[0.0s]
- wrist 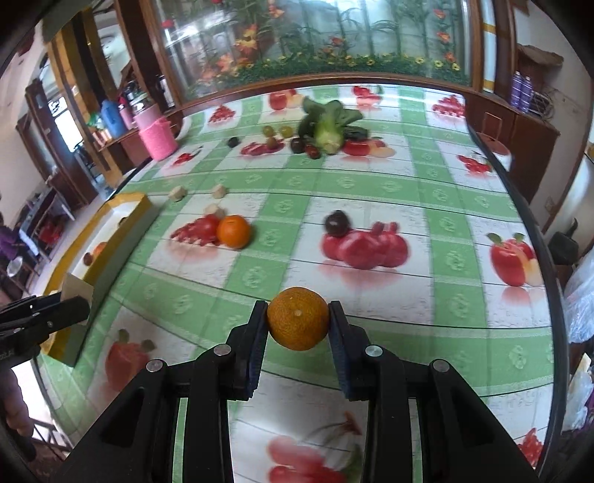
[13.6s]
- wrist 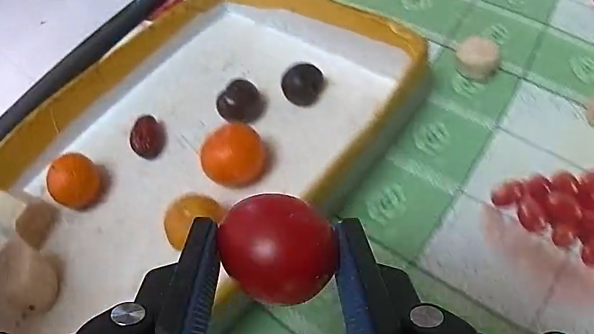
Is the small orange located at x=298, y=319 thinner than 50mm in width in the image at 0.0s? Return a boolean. true
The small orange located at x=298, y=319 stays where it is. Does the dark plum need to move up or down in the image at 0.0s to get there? down
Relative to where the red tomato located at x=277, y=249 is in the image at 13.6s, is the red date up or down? up
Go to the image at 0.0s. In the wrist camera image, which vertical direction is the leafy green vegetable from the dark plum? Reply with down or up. up
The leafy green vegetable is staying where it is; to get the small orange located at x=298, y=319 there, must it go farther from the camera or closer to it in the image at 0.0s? farther
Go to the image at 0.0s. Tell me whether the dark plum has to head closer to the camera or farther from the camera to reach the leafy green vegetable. farther
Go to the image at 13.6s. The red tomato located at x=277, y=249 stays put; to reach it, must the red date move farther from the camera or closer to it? closer
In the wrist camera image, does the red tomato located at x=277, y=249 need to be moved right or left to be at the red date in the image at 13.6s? left
